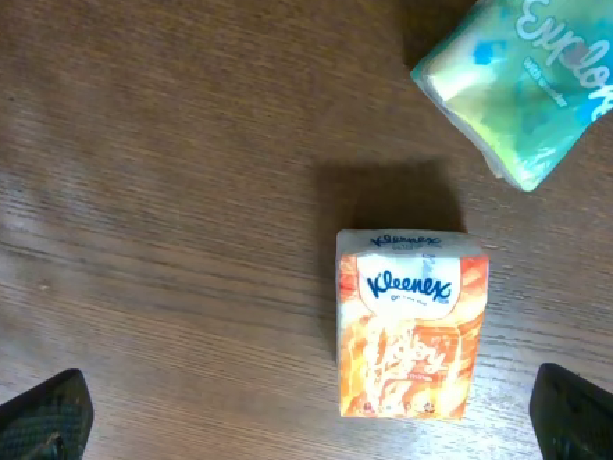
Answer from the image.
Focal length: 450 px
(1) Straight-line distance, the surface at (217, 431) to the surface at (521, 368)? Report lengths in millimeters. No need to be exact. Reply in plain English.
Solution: roughly 148 millimeters
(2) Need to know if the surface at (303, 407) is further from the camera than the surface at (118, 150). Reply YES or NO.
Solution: YES
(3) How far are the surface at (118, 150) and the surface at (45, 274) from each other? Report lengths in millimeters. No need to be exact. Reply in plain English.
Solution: Somewhere around 67 millimeters.
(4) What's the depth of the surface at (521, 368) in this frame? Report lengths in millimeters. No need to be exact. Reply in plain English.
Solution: Close to 202 millimeters.
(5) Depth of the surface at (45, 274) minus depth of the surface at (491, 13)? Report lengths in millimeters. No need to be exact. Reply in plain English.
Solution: Around 66 millimeters deeper.
